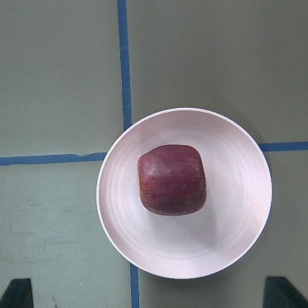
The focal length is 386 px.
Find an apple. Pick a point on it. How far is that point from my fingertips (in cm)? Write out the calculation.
Where the fingertips would meet: pixel (147, 288), depth ≈ 15.9 cm
Apple: pixel (171, 180), depth ≈ 37.6 cm
Ahead = object depth - fingertip depth = 37.6 - 15.9 = 21.7 cm
Right of the fingertips ≈ 3.9 cm
Down from the fingertips ≈ -5.2 cm
Distance = sqrt(ahead^2 + right^2 + down^2) = sqrt(21.7^2 + 3.9^2 + (-5.2)^2) = 22.7 cm
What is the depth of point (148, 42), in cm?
43.2
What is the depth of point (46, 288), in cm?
49.3
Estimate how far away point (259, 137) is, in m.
0.447
